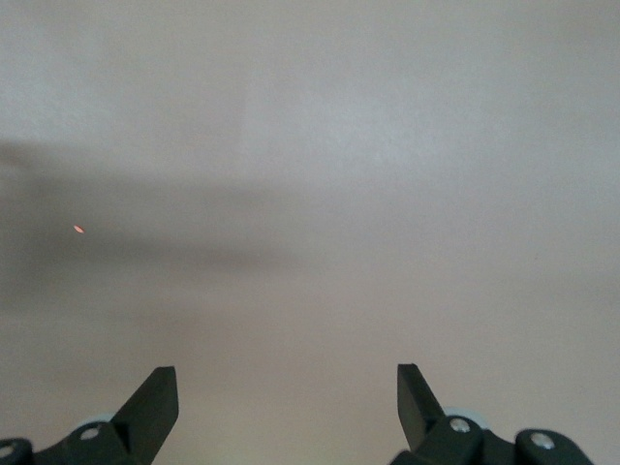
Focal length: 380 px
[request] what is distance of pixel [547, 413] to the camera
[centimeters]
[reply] About 63.3 cm
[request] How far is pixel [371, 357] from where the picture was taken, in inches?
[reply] About 23.8 in
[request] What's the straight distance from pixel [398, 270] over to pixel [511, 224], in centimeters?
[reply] About 18.5 cm
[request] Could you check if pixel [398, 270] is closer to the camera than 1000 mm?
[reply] Yes
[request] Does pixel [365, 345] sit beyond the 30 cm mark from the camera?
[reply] Yes
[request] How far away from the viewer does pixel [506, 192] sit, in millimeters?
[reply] About 560 mm
